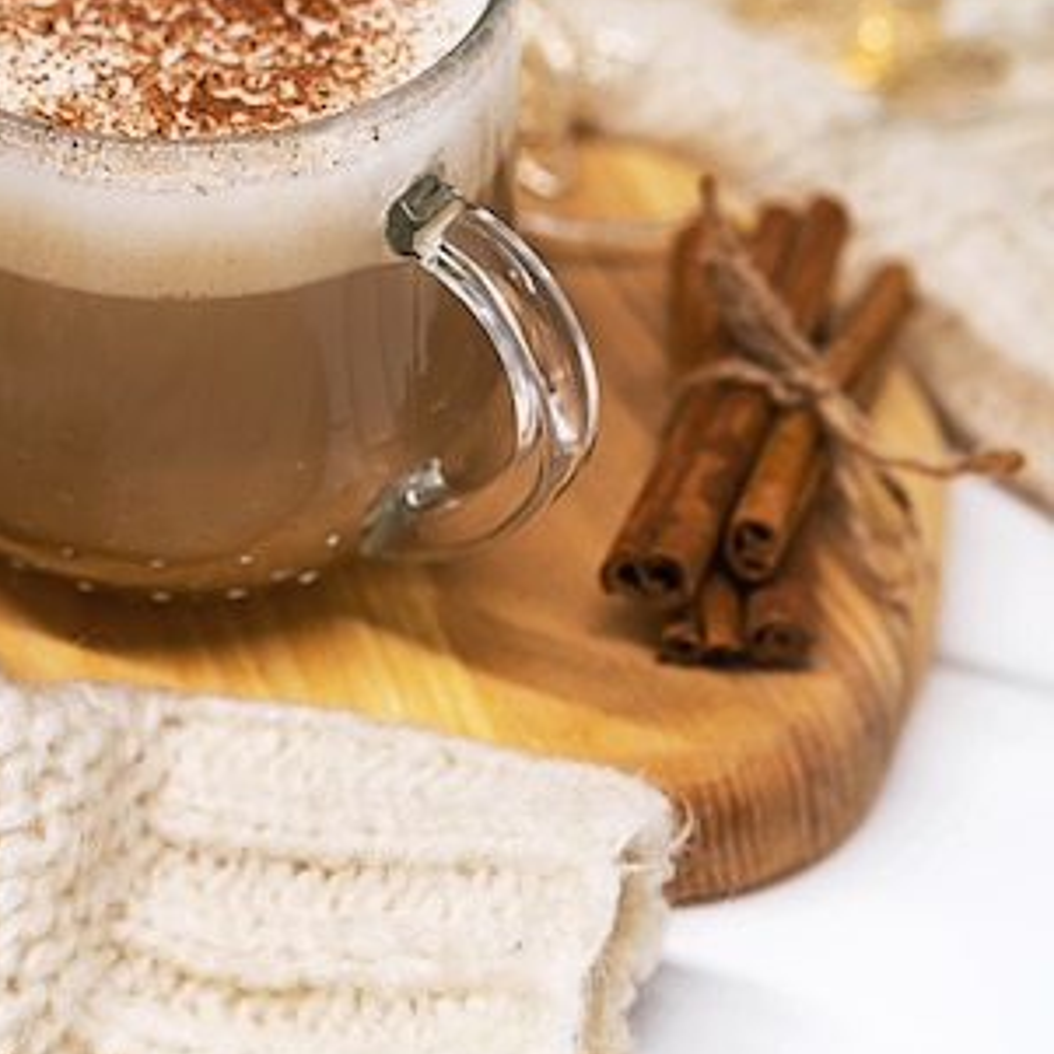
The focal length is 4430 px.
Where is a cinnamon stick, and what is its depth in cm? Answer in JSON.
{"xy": [719, 418], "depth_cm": 62.1}
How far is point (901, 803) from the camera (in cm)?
60.4
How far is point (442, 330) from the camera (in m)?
0.58
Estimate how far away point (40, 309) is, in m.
0.56
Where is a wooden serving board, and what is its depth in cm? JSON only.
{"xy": [551, 614], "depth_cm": 60.4}
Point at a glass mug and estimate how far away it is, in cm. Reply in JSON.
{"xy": [194, 187], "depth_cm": 54.8}
